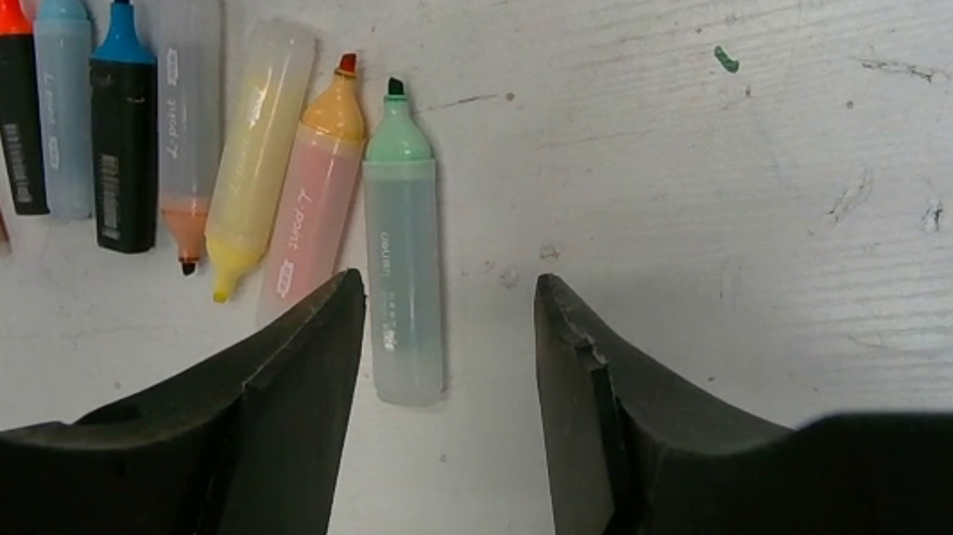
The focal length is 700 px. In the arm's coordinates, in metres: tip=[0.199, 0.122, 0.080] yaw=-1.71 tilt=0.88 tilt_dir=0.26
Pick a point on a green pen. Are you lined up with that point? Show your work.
Green pen: pixel (403, 246)
Where the gripper would land if lowered vertically: (553, 250)
Gap right in the image ≈ -0.047 m
Gap up in the image ≈ -0.002 m
Image right, in the arm's axes = (cos(yaw), sin(yaw)) = (cos(-1.71), sin(-1.71)) = (-0.139, -0.990)
Image up, in the arm's axes = (-sin(yaw), cos(yaw)) = (0.990, -0.139)
Move = gap right × image right + gap up × image up = -0.047 × (-0.139, -0.990) + (-0.002) × (0.990, -0.139) = (0.005, 0.047) m
Goal = tip + move = (0.199, 0.122) + (0.005, 0.047) = (0.204, 0.169) m
Length of the move = √(0.005² + 0.047²) = 0.047 m
Lined up (within 0.02 m)? 0.047 ≥ 0.02, so no
